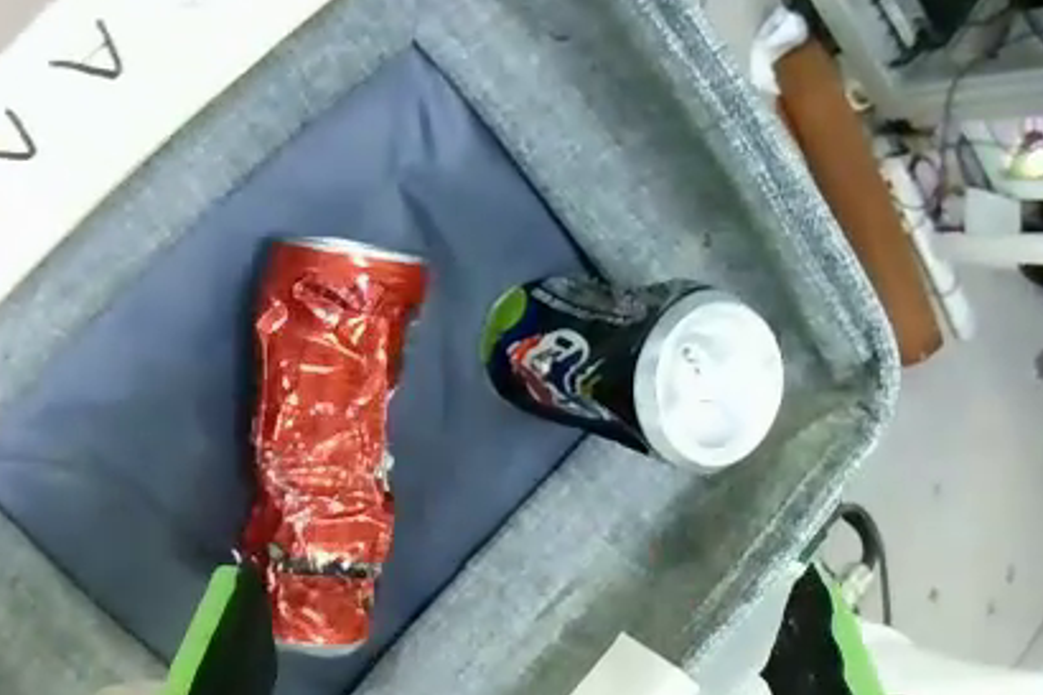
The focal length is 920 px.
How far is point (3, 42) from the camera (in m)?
0.277
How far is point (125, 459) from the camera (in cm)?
30.9
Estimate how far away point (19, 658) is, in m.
0.267
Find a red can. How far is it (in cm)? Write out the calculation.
Pixel: (339, 301)
Endpoints: (252, 433), (388, 452)
Apparent size = √((388 − 252)² + (452 − 433)²) = 137 px
True size ≈ 4.7 cm
Distance from the camera = focal length × true size / apparent size = 920 × 4.7 / 137 = 31.6 cm
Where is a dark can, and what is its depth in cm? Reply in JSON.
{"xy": [667, 370], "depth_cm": 27.6}
